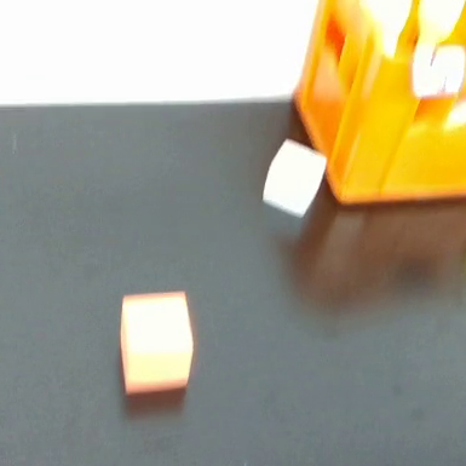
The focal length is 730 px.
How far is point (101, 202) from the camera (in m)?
0.53
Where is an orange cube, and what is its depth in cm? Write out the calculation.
Position in the image: (155, 332)
Edges: (122, 344), (193, 340)
Size in the image = √((193 − 122)² + (344 − 340)²) = 71 px
True size ≈ 4.0 cm
Distance from the camera = focal length × true size / size in the image = 730 × 4.0 / 71 = 41.1 cm
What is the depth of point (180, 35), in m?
0.59
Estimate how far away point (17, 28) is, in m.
0.54
